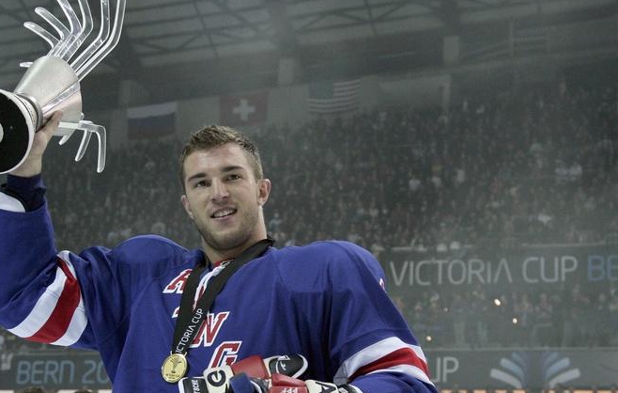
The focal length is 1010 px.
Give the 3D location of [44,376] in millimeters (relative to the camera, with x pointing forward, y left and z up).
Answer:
(20249, 5237, -3566)

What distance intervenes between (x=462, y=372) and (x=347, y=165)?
7699mm

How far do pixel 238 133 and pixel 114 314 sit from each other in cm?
51

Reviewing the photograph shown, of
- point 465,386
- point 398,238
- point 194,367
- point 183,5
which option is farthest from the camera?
point 183,5

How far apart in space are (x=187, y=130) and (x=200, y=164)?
1002 inches

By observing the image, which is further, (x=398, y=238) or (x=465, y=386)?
(x=398, y=238)

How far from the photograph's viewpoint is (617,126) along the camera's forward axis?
22030 mm

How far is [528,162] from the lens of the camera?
71.9 ft

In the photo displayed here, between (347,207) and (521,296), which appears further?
(347,207)

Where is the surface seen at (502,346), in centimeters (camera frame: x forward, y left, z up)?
(1766, -340, -264)

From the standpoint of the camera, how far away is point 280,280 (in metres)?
2.16

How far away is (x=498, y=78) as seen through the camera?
82.1 feet

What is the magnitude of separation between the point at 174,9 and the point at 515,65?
859cm

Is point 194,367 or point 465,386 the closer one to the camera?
point 194,367

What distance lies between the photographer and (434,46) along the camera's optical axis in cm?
2606

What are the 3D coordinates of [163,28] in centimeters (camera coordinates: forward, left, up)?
(2623, 375, 433)

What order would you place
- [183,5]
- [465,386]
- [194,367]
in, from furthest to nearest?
1. [183,5]
2. [465,386]
3. [194,367]

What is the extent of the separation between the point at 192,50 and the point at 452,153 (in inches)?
318

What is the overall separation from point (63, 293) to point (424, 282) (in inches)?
703

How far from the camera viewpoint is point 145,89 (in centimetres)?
2867

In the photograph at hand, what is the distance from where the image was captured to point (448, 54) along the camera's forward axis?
2561 centimetres

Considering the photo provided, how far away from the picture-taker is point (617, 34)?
2432 cm

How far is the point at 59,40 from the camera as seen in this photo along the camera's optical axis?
2449 millimetres
